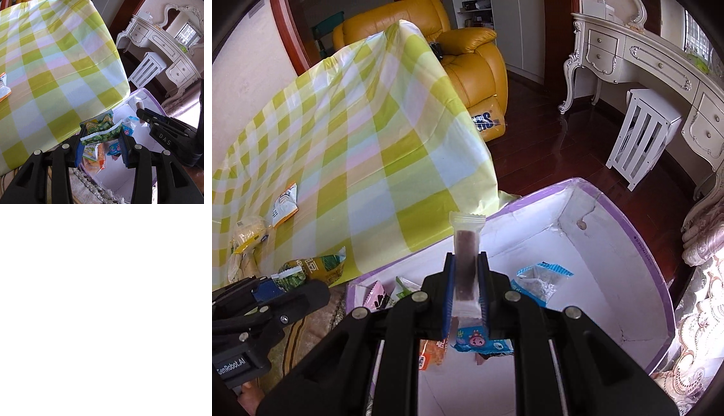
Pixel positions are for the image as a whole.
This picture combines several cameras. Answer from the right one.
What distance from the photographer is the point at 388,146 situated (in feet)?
0.801

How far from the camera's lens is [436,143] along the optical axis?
21.6 centimetres

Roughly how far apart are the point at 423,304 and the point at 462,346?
0.558ft

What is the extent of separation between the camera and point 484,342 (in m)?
0.188

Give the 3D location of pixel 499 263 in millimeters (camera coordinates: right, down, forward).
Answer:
(48, 78, 282)

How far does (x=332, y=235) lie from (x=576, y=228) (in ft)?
1.059

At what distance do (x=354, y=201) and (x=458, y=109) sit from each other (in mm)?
156

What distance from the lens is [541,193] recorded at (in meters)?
0.203

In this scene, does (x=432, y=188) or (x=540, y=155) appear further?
(x=540, y=155)

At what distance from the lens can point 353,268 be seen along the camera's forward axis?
0.535ft

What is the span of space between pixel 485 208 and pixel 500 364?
0.698ft

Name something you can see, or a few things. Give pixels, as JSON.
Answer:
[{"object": "clear-wrapped brown snack bar", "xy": [466, 250]}, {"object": "blue-topped clear bag", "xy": [538, 280]}]

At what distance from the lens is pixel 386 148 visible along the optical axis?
0.794 ft

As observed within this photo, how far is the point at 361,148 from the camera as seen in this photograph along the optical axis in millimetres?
256

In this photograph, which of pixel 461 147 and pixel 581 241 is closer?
pixel 461 147

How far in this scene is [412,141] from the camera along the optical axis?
234mm

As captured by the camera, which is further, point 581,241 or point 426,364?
point 581,241

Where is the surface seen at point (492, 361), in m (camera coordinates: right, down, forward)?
(0.034, 0.202, 0.207)
